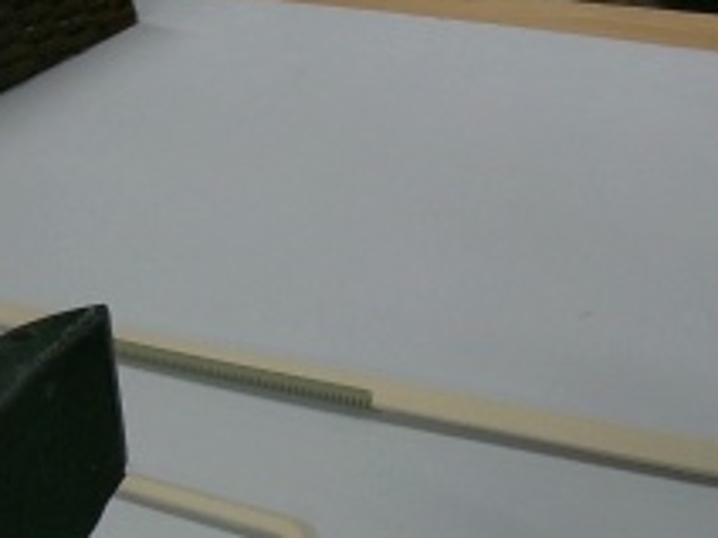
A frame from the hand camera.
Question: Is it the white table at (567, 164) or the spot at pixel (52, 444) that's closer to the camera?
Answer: the spot at pixel (52, 444)

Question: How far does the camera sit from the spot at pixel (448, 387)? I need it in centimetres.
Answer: 24.7 cm

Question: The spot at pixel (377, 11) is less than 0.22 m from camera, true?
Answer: no

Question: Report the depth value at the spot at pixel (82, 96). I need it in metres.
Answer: 0.480 m

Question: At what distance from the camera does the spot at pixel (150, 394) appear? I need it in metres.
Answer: 0.269 m

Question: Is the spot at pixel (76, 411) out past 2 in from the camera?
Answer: yes

